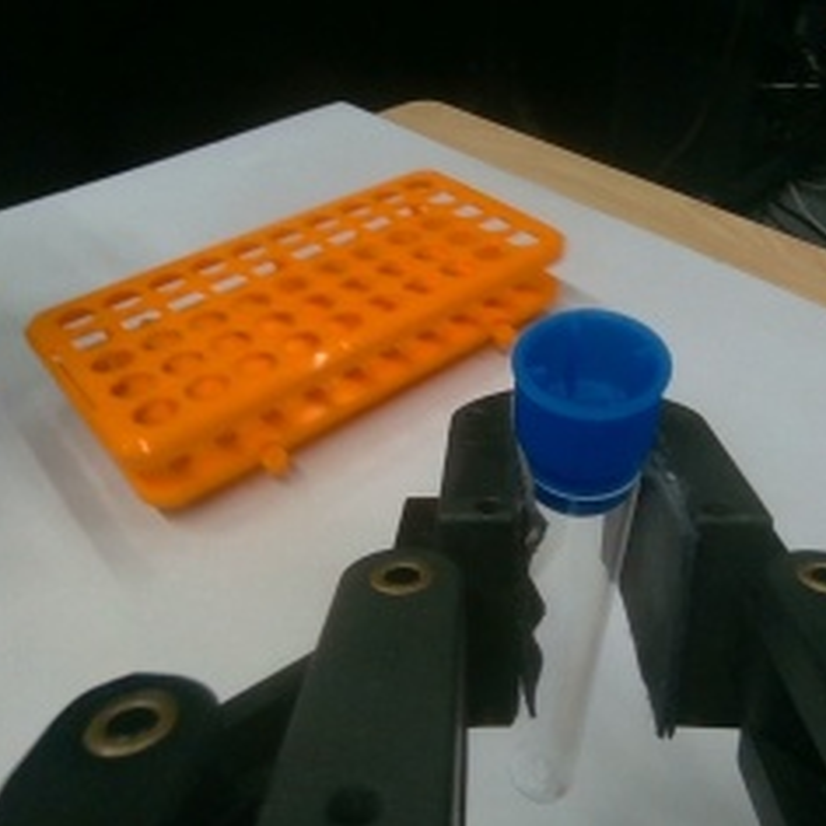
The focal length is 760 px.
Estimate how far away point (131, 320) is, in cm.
35.5
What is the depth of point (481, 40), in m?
1.621
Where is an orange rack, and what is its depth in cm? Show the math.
Location: (211, 358)
Edges: (88, 419), (560, 242)
Size in the image = √((560 − 88)² + (419 − 242)²) = 504 px
Real size ≈ 23.5 cm
Distance from the camera = focal length × real size ÷ size in the image = 760 × 23.5 ÷ 504 = 35.4 cm
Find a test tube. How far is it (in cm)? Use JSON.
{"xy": [593, 362], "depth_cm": 7.6}
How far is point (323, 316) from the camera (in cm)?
34.9
